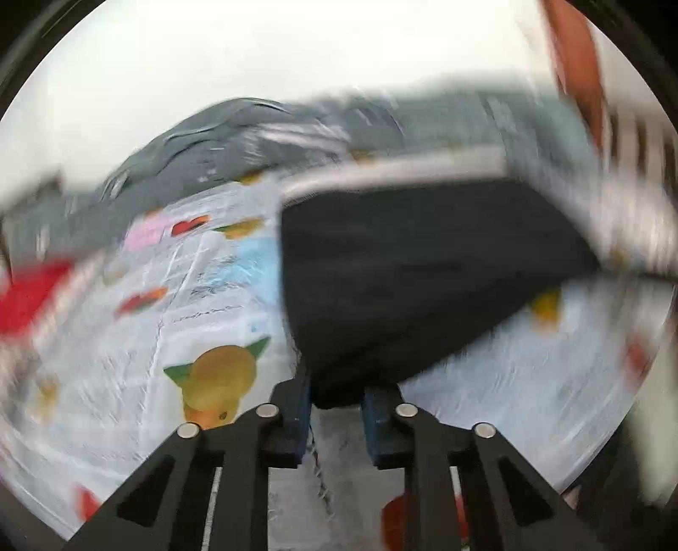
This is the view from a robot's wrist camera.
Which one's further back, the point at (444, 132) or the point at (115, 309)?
It would be the point at (444, 132).
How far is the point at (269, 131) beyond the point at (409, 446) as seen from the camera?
It's 37.9 centimetres farther away.
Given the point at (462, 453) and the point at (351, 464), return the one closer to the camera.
Going with the point at (462, 453).
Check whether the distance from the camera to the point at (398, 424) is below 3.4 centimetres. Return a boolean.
False
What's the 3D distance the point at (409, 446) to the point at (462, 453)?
Roughly 1.7 centimetres in a straight line.
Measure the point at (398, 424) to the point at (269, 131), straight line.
approx 54.7 centimetres
